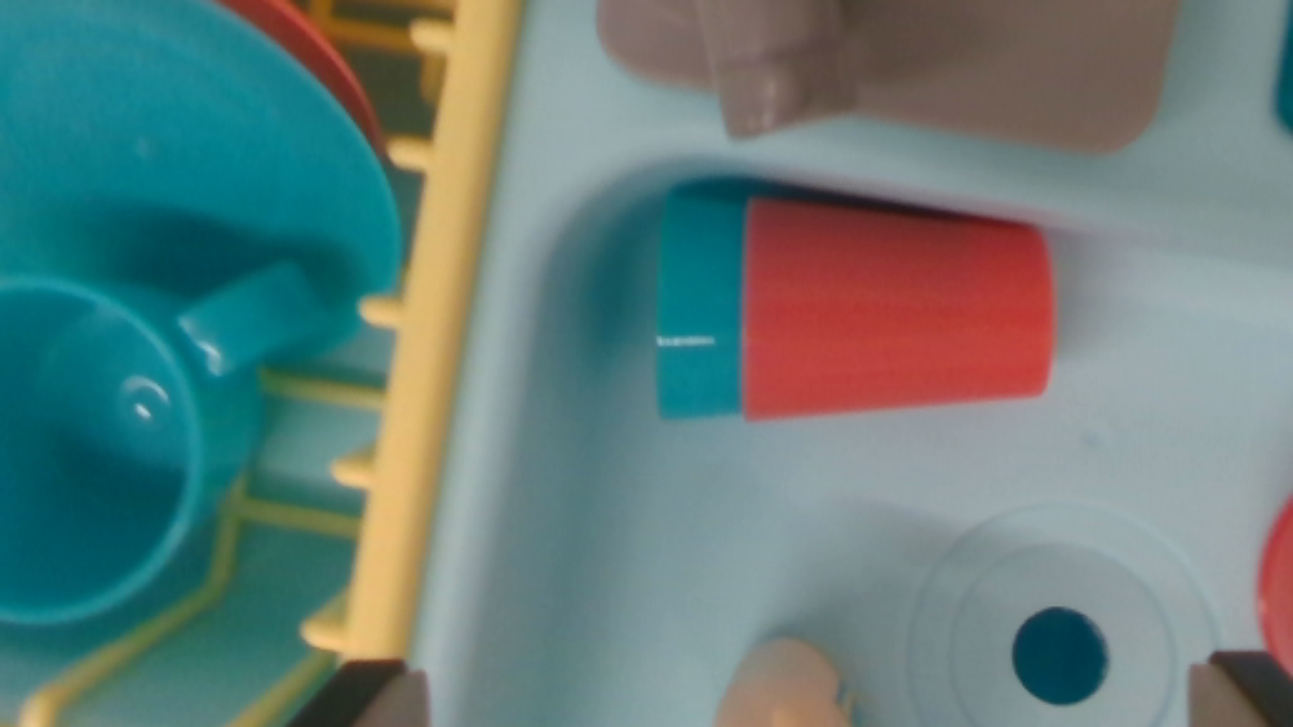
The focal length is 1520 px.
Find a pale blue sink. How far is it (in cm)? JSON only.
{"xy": [577, 555], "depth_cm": 28.8}
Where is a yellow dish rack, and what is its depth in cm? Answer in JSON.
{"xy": [464, 204], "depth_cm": 23.4}
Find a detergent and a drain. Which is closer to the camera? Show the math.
Detergent: at (853, 304), depth ≈ 26.3 cm
Drain: at (1058, 650), depth ≈ 29.5 cm
Comparison: 26.3 < 29.5
Closer to the camera: detergent
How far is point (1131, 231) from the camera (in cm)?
24.1
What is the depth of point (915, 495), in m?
0.30
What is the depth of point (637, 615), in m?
0.30
